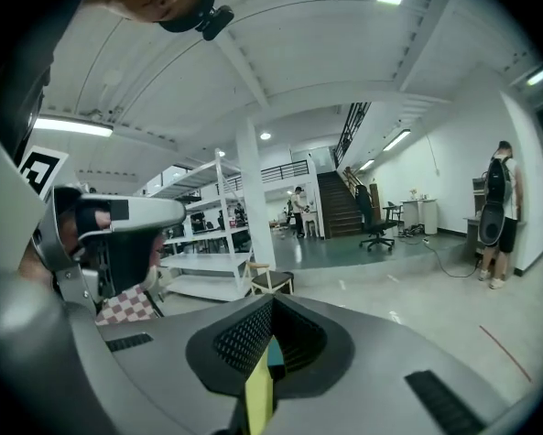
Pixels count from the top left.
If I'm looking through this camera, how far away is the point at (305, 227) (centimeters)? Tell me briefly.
The point at (305, 227) appears at a camera distance of 380.0 cm.
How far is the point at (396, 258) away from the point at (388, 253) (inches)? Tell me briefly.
The distance from the point at (396, 258) to the point at (388, 253) is 9.1 in.
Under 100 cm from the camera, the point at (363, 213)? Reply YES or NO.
NO
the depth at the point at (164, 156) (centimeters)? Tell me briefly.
The distance from the camera to the point at (164, 156) is 220.2 cm.
